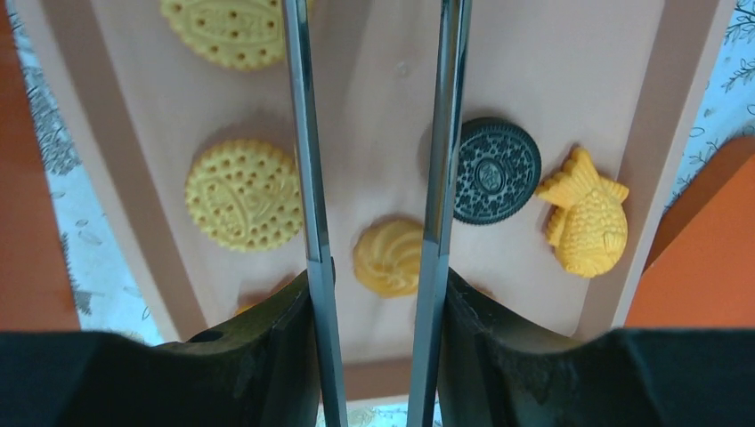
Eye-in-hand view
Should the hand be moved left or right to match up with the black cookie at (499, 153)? right
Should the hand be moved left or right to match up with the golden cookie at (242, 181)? left
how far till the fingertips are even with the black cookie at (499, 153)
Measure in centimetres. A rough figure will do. 4
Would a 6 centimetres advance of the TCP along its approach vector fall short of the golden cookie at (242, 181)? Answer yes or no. no
